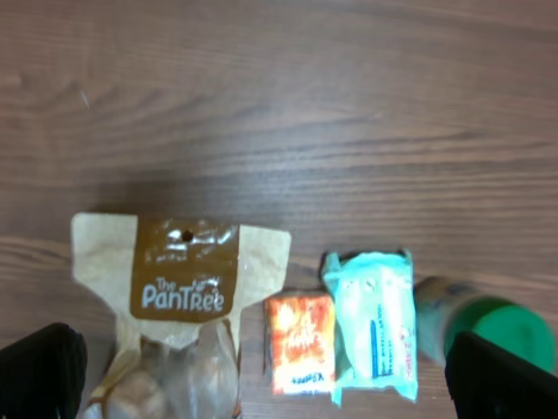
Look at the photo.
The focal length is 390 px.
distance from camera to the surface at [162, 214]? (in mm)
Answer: 299 millimetres
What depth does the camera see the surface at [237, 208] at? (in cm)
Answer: 31.0 centimetres
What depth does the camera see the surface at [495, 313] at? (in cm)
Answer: 25.9 centimetres
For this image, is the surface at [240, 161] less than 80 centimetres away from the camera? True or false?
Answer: true
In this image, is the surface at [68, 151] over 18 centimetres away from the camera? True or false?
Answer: true
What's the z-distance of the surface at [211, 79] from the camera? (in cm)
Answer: 30.2 centimetres
